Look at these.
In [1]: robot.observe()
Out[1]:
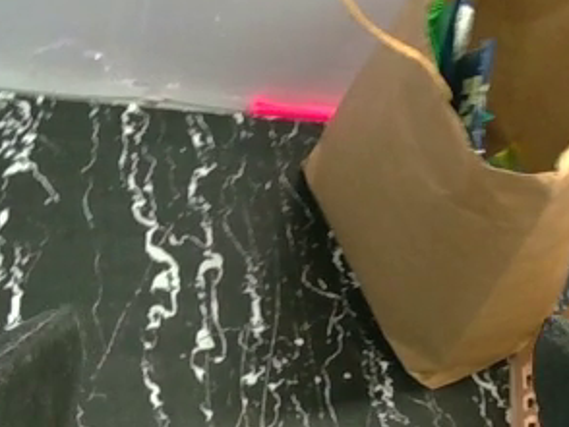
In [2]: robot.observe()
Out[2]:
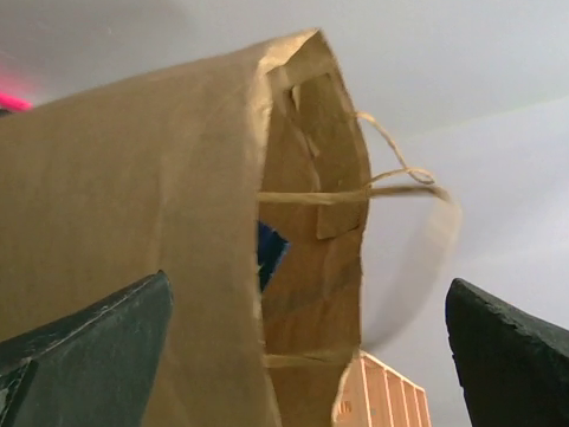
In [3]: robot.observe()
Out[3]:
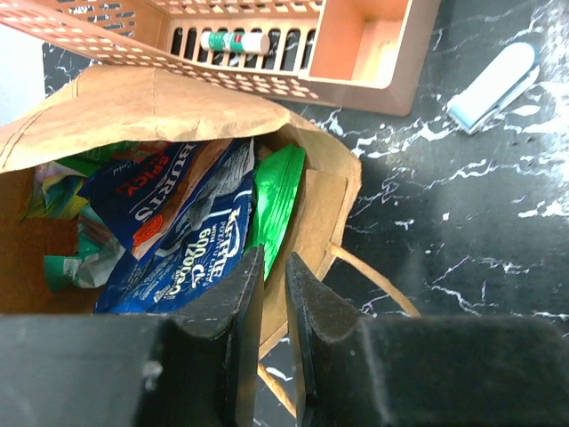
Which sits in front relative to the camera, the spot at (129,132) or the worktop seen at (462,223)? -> That's the spot at (129,132).
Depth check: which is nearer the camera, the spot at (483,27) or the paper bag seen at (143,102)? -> The paper bag seen at (143,102) is nearer the lens.
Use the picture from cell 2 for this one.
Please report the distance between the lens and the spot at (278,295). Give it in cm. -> The camera is 36.7 cm from the spot at (278,295).
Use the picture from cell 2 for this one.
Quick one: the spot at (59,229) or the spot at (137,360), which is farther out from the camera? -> The spot at (59,229).
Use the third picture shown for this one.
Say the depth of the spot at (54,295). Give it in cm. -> Roughly 36.9 cm from the viewpoint.
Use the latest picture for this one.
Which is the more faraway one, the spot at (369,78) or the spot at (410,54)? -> the spot at (369,78)
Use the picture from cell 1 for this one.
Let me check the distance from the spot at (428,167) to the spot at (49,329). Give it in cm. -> Just about 34.7 cm.
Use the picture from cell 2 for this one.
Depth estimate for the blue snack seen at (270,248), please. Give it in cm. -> It's 24.5 cm away.
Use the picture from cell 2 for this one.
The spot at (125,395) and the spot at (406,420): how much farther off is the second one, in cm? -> Estimated 37.2 cm.
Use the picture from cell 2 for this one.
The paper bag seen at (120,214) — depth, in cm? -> Somewhere near 23.8 cm.
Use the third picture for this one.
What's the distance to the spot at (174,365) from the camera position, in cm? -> 4.2 cm from the camera.
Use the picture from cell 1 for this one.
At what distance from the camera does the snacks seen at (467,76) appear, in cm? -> Close to 47.4 cm.
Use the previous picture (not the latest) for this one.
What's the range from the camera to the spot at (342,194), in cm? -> 38.0 cm or so.
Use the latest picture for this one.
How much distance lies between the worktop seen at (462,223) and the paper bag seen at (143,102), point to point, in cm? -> approx 25.8 cm
